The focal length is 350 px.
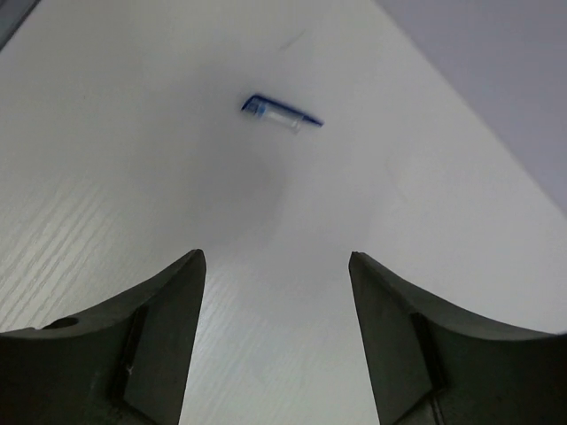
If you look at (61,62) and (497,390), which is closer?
(497,390)

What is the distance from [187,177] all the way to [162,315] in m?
0.112

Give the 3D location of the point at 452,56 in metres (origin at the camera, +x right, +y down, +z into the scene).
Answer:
(0.113, -0.108, 0.230)

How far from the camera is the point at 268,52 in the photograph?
0.202 m

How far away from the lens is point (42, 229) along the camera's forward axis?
16.9 centimetres

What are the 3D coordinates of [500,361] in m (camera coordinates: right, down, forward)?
(0.031, 0.021, 0.050)

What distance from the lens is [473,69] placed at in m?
0.230

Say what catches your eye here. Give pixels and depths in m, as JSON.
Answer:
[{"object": "blue pen cap", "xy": [282, 114], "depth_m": 0.208}]

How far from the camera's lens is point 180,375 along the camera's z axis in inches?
4.38

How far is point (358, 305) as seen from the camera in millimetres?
139

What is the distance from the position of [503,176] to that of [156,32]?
277 millimetres

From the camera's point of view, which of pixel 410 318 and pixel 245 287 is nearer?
pixel 410 318

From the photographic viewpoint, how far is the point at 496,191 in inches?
11.08

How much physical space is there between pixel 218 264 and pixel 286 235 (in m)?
0.046

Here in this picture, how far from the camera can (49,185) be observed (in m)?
0.169

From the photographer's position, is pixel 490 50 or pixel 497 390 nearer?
pixel 497 390

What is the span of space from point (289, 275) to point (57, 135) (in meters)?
0.148

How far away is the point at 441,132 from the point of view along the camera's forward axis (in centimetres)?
25.5
